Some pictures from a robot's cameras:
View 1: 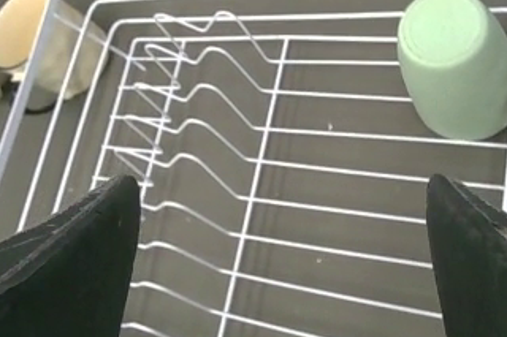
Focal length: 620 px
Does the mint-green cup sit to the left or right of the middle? Right.
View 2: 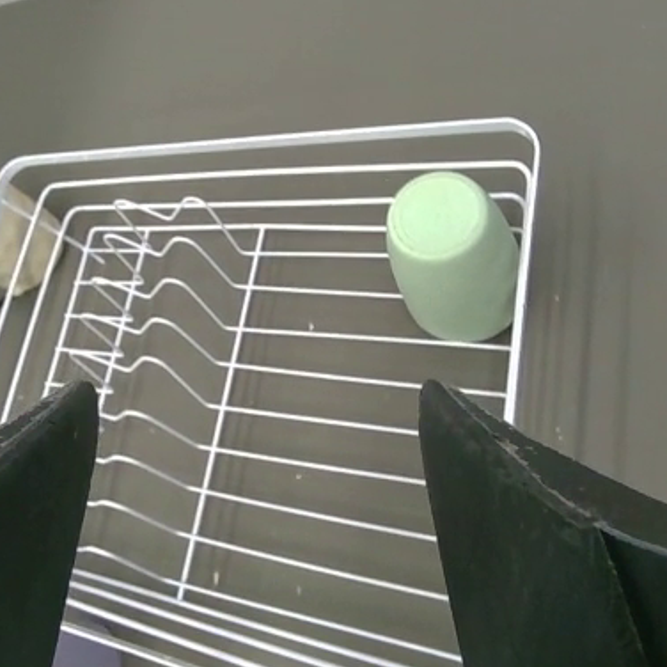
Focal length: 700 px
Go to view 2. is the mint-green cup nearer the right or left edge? Right.
